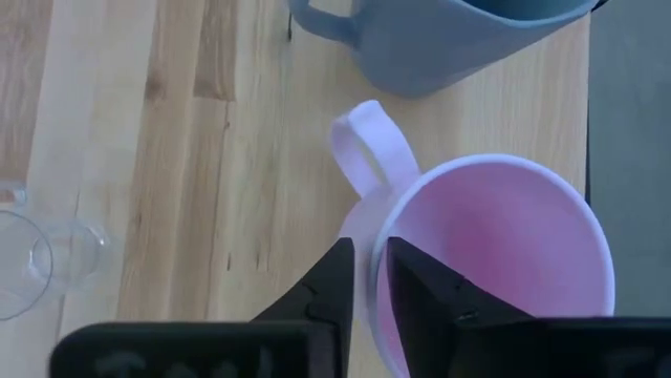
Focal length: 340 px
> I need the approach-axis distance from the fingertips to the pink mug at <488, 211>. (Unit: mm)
34
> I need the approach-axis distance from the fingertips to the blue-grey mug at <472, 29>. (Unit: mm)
34
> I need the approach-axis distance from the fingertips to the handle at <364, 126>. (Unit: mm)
29
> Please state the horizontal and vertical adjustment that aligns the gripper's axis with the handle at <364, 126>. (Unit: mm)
1 left and 34 up
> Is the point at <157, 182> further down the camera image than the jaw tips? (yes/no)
No
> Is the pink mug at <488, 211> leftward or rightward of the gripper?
right
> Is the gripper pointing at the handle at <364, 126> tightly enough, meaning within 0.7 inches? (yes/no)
No
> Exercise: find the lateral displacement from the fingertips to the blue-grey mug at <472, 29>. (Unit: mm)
37 right
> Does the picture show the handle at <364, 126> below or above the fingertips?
Above
